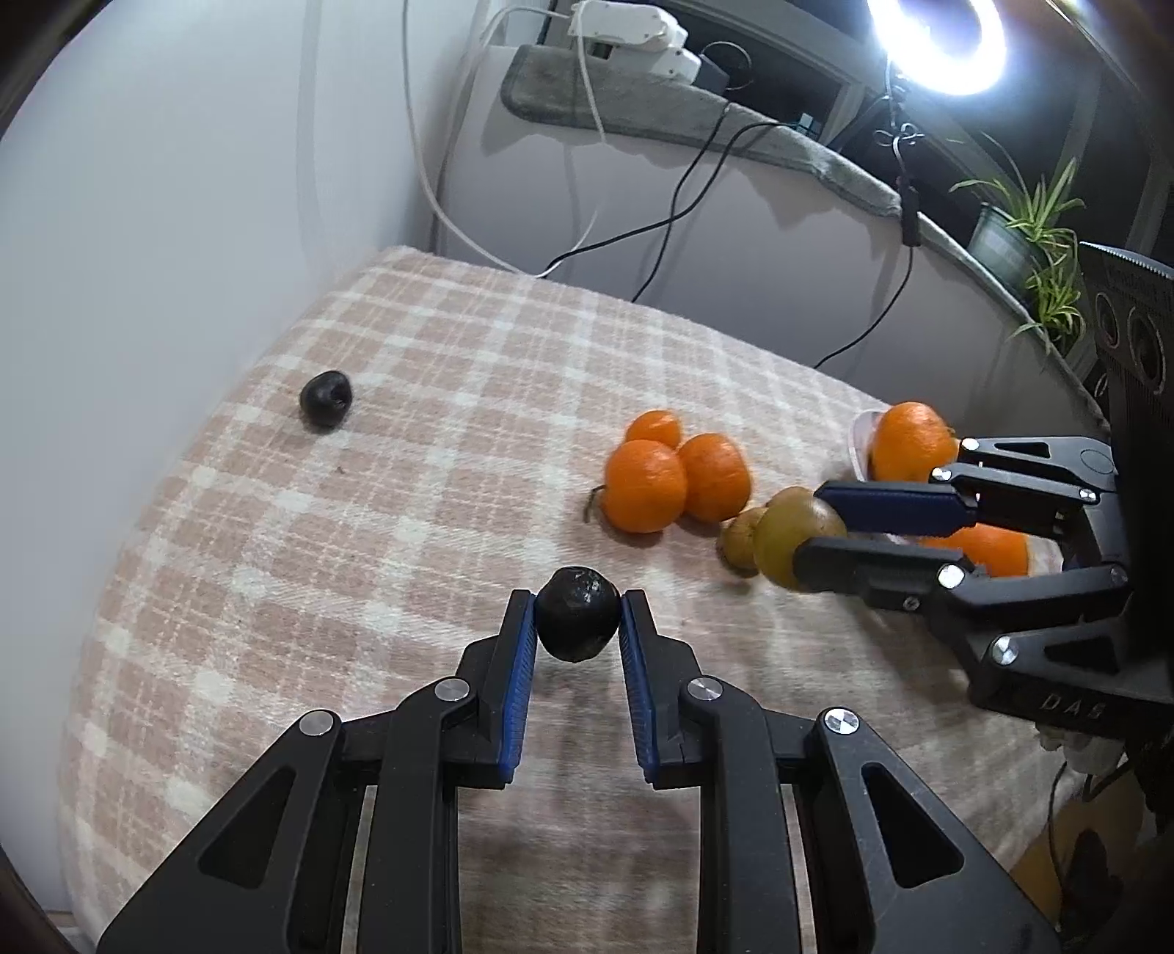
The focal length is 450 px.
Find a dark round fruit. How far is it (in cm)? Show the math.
Pixel: (577, 607)
Edges: (549, 652), (601, 576)
Size in pixels = sqrt((601 - 549)^2 + (652 - 576)^2) = 92 px
Real size ≈ 2.4 cm
Distance = focal length * real size / size in pixels = 450 * 2.4 / 92 = 11.7 cm
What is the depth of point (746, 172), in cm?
35.3
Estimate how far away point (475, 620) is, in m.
0.140
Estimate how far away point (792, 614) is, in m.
0.175
